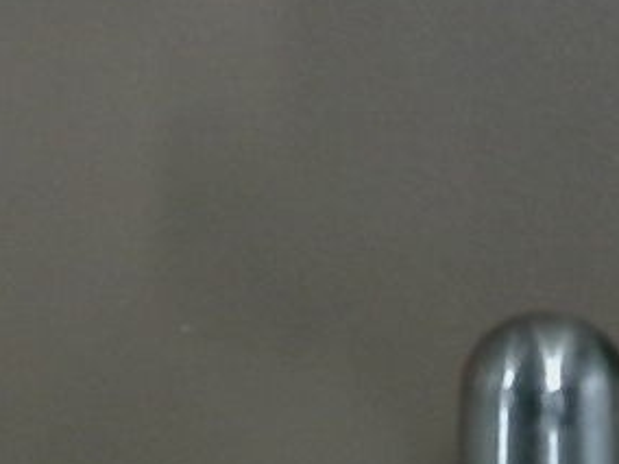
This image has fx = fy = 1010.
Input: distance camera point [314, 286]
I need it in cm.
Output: 21.7 cm
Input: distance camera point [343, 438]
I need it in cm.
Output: 21.5 cm
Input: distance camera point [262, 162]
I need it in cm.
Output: 22.0 cm
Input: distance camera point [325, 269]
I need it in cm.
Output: 21.7 cm
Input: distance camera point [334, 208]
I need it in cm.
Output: 21.6 cm
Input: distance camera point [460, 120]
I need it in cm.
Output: 20.9 cm
